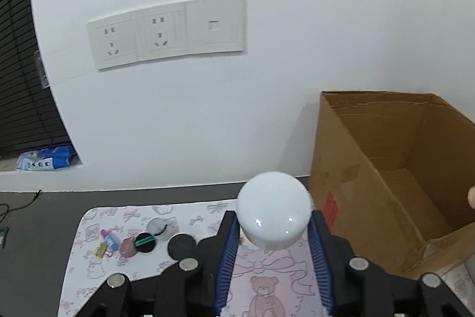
Q1. If the arm was aimed at the white ball but stopped at the small bottle at pixel (x=110, y=238), on which side of its target did it miss, right or left?
A1. Left.

Q2. Suppose you trimmed away the left half of the picture. Would most of the cardboard box at pixel (x=398, y=162) remain?
A2. Yes.

Q3. If the white ball and the small bottle at pixel (x=110, y=238) were slid sideways until both sat on one line of sight from the camera, which would be hidden behind the other, the white ball or the small bottle at pixel (x=110, y=238)?
A3. The small bottle.

Q4. Suppose the robot wants the cardboard box at pixel (x=398, y=162) dead centre in its view. Should it rotate the camera left or right?
A4. Right.

Q5. If this were one lens of a stereo pair, which would show the smaller disparity between left and right images: the white ball or the small bottle at pixel (x=110, y=238)?
A5. The small bottle.

Q6. Which border of the image, right or left, is farther from the small bottle at pixel (x=110, y=238)?
A6. Right.

